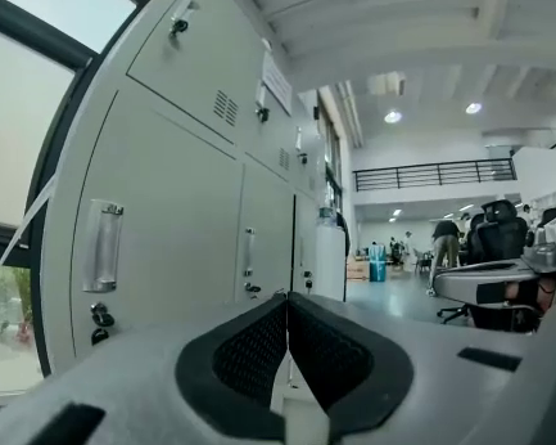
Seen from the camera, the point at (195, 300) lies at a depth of 0.31 metres.
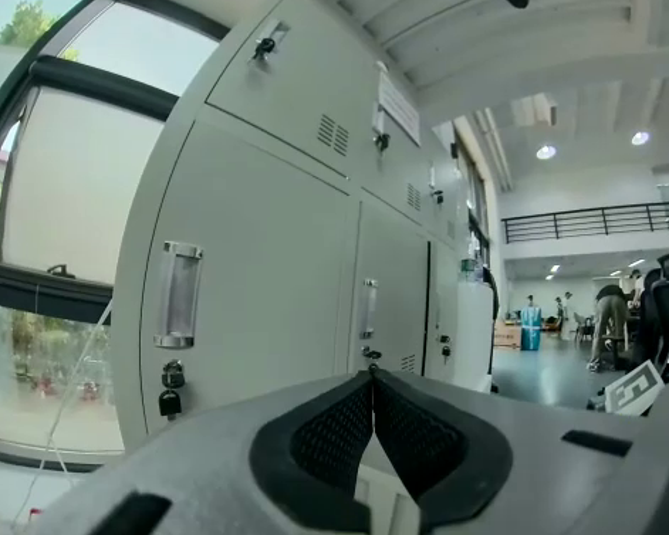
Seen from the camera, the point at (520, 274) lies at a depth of 4.27 metres.
